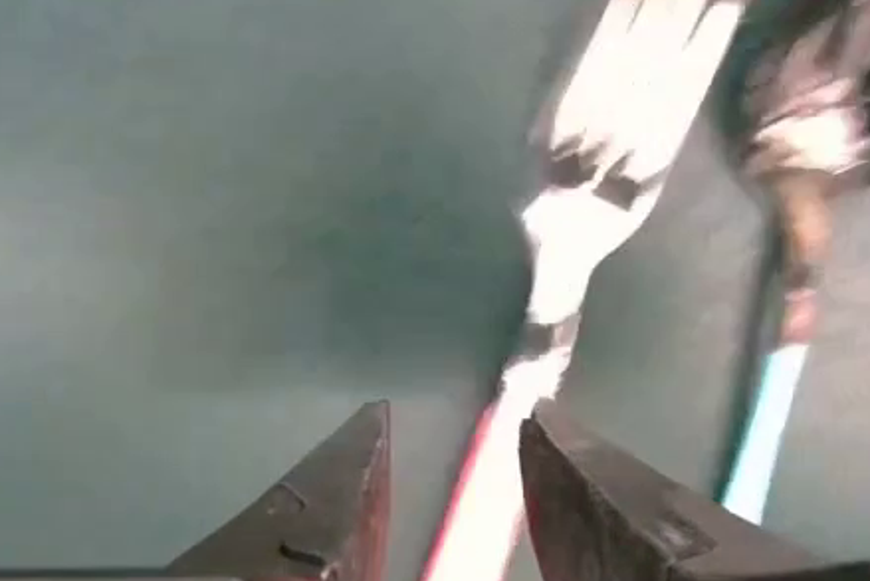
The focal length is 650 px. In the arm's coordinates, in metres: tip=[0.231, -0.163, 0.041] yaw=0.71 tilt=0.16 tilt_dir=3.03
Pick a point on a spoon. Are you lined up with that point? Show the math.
Spoon: at (863, 80)
Going straight down, the gripper lands at: (476, 362)
Offset right in the image ≈ 0.078 m
Offset up in the image ≈ 0.063 m
Image right, in the arm's axes = (cos(yaw), sin(yaw)) = (cos(0.71), sin(0.71)) = (0.758, 0.652)
Image up, in the arm's axes = (-sin(yaw), cos(yaw)) = (-0.652, 0.758)
Move = offset right × image right + offset up × image up = 0.078 × (0.758, 0.652) + 0.063 × (-0.652, 0.758) = (0.018, 0.099) m
Target = tip + move = (0.231, -0.163) + (0.018, 0.099) = (0.249, -0.064) m
Distance to move = √(0.018² + 0.099²) = 0.101 m
Lined up (within 0.02 m)? 0.101 ≥ 0.02, so no
